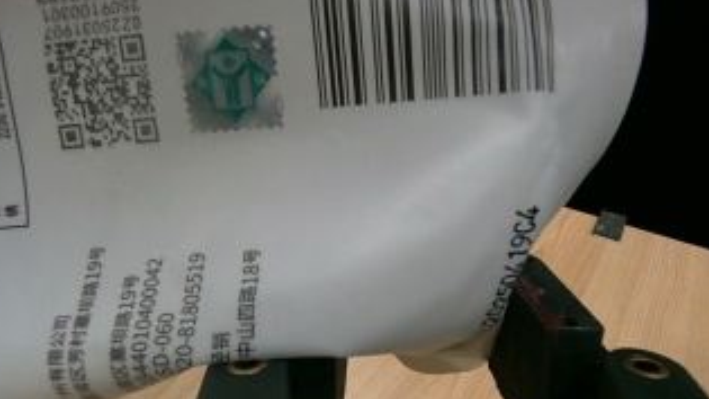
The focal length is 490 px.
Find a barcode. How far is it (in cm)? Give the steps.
Pixel: (410, 43)
Edges: (315, 49), (551, 31)
Apparent size = sqrt((551 - 315)^2 + (49 - 31)^2) = 237 px
Actual size ≈ 3.0 cm
Depth = focal length * actual size / apparent size = 490 * 3.0 / 237 = 6.2 cm
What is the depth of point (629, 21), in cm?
6.3
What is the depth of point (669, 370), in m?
0.068
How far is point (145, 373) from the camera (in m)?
0.065
